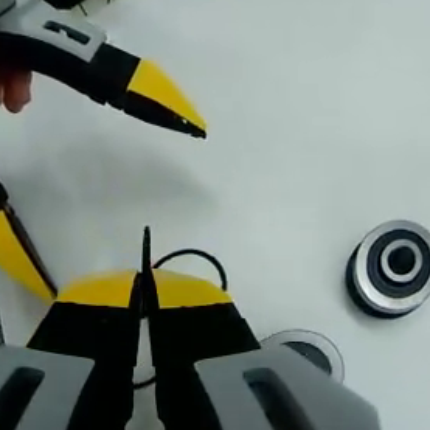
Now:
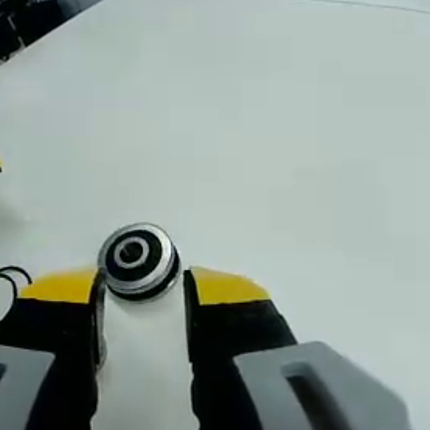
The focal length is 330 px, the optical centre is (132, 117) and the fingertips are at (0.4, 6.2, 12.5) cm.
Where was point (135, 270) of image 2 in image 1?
[405, 285]
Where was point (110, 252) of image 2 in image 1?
[378, 255]
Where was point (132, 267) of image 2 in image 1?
[403, 281]
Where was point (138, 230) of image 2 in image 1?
[409, 231]
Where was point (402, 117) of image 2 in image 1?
out of view
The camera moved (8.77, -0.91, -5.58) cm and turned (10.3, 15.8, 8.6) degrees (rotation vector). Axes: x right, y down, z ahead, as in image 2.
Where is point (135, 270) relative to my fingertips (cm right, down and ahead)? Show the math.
In image 1: (405, 285)
Lens distortion: too large to triangulate
Estimated depth ≈ 14.9 cm
Right of the camera ≈ 0.1 cm
Down from the camera ≈ 7.5 cm
Offset = (right, down, depth) - fingertips = (0.1, 7.5, 14.9) - (0.4, 6.2, 12.5) = (-0.3, 1.3, 2.4) cm
Between the fingers? no
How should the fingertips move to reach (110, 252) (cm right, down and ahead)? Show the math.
In image 1: (378, 255)
Lens distortion: too large to triangulate
Estimated depth ≈ 16.2 cm
Right of the camera ≈ -1.1 cm
Down from the camera ≈ 7.1 cm
Offset = (right, down, depth) - fingertips = (-1.1, 7.1, 16.2) - (0.4, 6.2, 12.5) = (-1.5, 0.9, 3.7) cm
Between the fingers? no
